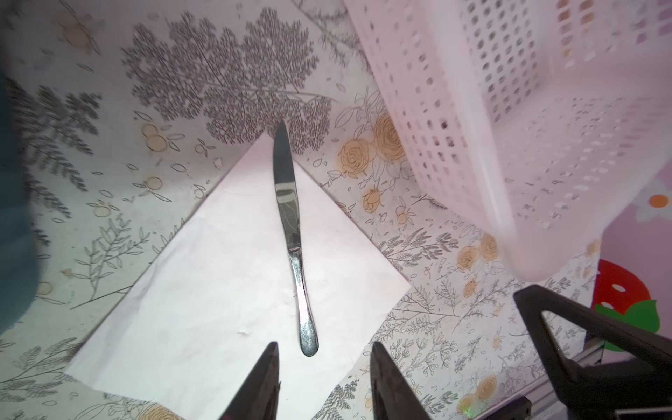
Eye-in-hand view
> To move the white perforated basket at x=473, y=109 to the centre of the picture, should it be slid left or right?
A: right
B: left
B
> Which half of the picture (left or right) would you mask so that the part of the white perforated basket at x=473, y=109 stays visible?
A: right
B: left
B
